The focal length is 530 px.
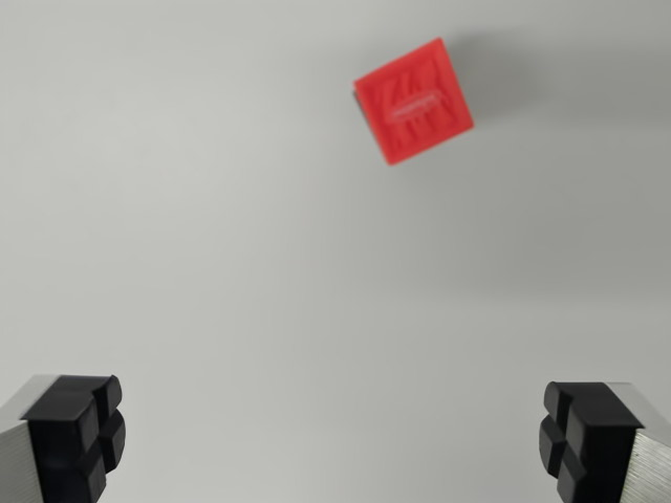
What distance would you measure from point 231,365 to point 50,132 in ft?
0.797

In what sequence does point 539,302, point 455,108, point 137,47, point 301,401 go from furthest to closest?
point 301,401, point 539,302, point 137,47, point 455,108

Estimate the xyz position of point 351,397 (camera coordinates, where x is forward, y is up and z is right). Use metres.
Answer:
(0.486, -0.132, 0.007)

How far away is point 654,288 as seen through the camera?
1.467ft

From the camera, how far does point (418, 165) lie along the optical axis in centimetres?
42.3

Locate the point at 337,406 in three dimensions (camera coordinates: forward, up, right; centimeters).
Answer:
(48.9, -14.1, -0.6)

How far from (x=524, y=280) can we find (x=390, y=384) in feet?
0.490

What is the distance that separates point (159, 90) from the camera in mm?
413

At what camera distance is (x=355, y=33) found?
1.300ft

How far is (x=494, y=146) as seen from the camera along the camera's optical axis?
418mm

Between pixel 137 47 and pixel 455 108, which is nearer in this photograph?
pixel 455 108

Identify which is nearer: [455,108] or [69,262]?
[455,108]

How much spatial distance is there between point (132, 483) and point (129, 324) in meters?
0.169

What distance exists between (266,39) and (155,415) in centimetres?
34.7

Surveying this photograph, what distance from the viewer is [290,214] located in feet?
1.438

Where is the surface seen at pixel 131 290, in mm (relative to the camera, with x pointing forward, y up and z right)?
(462, -33, -183)

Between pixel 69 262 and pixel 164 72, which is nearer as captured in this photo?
pixel 164 72

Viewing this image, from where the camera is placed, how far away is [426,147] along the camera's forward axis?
1.037 feet

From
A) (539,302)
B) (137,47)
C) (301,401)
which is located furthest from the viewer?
(301,401)

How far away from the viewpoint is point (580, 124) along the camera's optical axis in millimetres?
411

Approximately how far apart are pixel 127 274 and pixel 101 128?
12.2cm

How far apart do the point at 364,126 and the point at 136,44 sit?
0.182 metres

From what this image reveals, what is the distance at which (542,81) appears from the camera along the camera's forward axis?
1.321 ft
